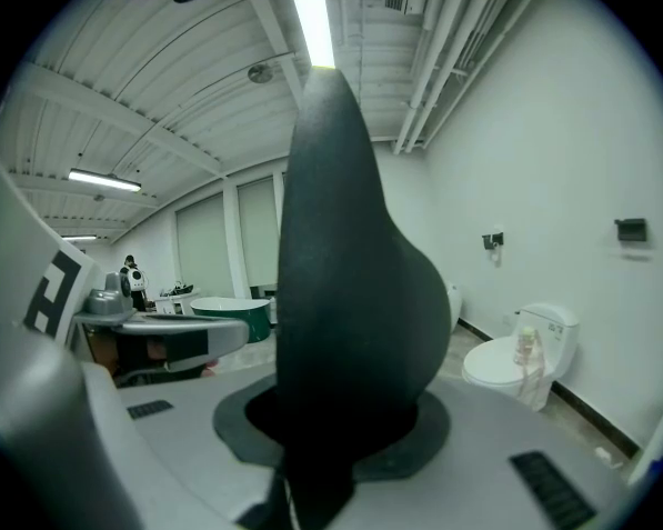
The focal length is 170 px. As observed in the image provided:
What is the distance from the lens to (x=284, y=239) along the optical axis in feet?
0.201

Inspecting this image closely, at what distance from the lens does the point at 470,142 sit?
3.748ft

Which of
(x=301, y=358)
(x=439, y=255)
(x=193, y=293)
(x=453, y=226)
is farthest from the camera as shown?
(x=193, y=293)

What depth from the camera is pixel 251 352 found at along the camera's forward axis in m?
1.837

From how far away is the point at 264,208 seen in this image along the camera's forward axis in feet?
8.739

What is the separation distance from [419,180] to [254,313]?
119.39 inches

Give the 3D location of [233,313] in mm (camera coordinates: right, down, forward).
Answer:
(-1324, 650, 2028)

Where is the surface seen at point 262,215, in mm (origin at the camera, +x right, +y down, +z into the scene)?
(-1165, -851, 2673)

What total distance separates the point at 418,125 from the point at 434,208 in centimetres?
114.7

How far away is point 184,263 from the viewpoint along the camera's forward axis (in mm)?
2883

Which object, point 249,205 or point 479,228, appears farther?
point 249,205

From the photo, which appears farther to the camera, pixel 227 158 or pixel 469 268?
pixel 227 158

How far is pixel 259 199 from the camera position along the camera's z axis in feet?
8.768

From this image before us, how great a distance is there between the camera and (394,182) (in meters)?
2.218

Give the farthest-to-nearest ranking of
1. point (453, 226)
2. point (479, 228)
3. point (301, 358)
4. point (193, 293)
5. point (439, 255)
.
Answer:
point (193, 293) > point (439, 255) > point (453, 226) > point (479, 228) > point (301, 358)

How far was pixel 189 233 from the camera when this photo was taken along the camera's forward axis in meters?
2.842

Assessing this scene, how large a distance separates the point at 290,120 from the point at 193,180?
7.022ft

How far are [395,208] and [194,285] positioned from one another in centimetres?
393.7

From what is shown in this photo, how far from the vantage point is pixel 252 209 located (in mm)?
2694

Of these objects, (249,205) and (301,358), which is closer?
(301,358)

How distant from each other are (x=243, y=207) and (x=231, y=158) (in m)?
0.865

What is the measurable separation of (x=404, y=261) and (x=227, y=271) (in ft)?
10.796

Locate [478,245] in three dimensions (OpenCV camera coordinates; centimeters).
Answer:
(150.8, -22.1, 138.1)
